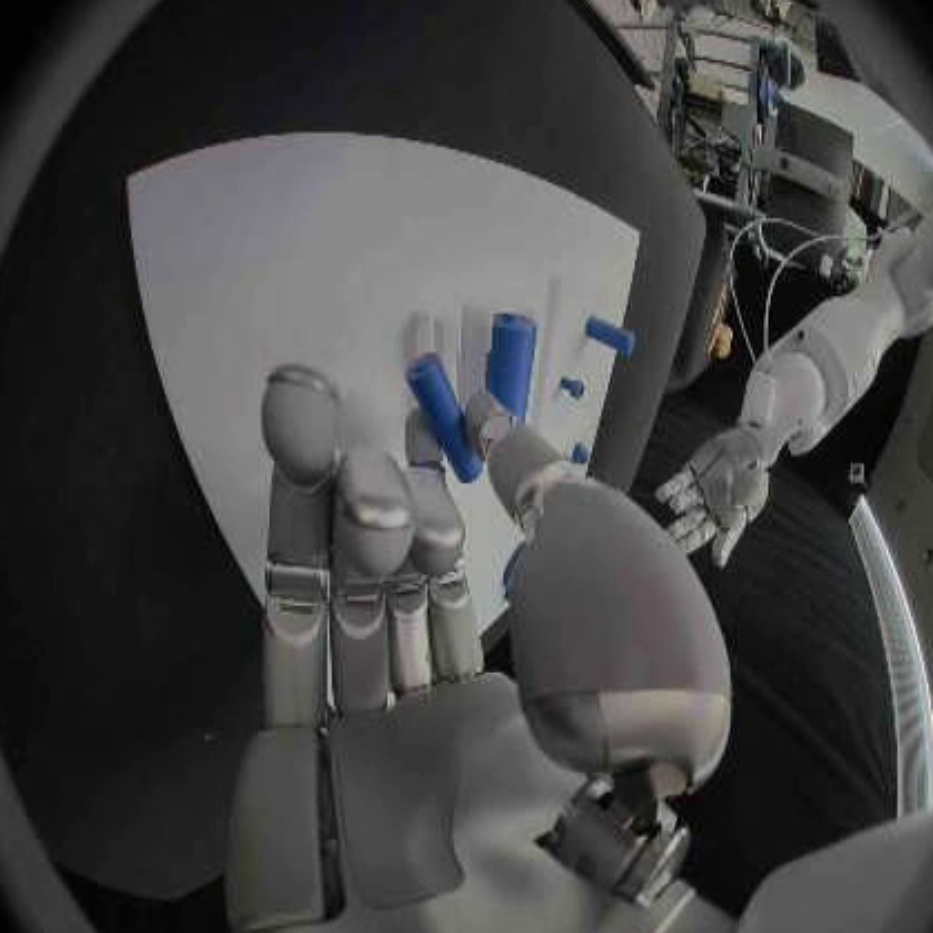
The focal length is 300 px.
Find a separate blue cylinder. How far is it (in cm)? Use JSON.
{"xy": [511, 361], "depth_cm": 15.4}
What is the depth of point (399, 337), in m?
0.13
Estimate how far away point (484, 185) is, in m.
0.12
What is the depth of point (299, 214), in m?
0.08
